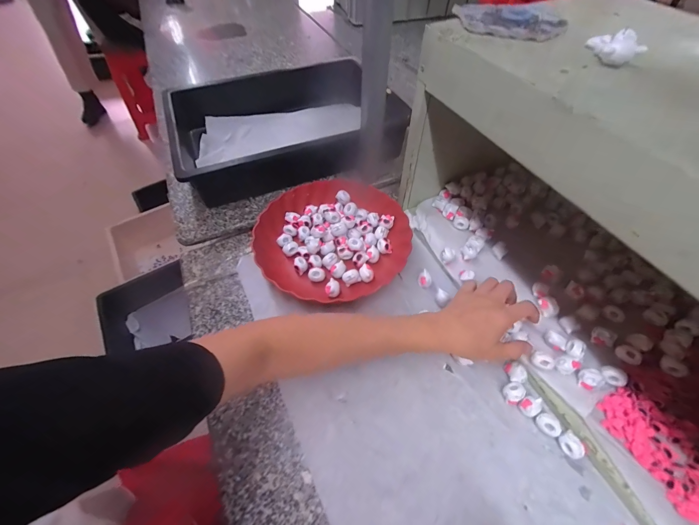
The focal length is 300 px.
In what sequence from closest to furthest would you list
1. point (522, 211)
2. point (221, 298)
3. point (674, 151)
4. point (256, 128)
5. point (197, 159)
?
point (674, 151) < point (221, 298) < point (522, 211) < point (197, 159) < point (256, 128)

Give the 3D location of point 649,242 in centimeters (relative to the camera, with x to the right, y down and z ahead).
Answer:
(20.7, -1.4, 20.9)

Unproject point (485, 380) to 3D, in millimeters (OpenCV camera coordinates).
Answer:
(174, 152, 388)

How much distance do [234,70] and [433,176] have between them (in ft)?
2.641

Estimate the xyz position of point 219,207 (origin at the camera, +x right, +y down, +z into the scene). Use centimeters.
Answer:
(-25.1, -10.6, 58.4)

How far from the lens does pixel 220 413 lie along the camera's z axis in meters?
0.371

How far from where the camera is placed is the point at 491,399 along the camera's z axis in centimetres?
37.4

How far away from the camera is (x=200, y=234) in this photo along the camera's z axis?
53.7 cm

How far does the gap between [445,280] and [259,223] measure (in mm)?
319

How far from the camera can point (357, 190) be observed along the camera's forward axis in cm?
55.8

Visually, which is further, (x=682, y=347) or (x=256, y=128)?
(x=256, y=128)

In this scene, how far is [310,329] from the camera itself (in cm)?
32.5

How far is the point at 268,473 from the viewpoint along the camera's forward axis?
33.5 cm

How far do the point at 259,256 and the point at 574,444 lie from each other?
45.9 centimetres

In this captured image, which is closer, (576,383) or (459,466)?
(459,466)

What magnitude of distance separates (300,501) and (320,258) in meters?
0.309

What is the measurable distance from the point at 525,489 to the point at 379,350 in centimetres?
21.0

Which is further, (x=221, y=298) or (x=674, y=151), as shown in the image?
(x=221, y=298)

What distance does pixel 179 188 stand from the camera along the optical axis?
60.7 cm

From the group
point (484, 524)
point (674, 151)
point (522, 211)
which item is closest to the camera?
point (674, 151)

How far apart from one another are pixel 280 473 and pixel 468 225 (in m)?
0.440

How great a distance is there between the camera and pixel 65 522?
14.0 centimetres

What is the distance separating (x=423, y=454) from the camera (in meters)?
0.341
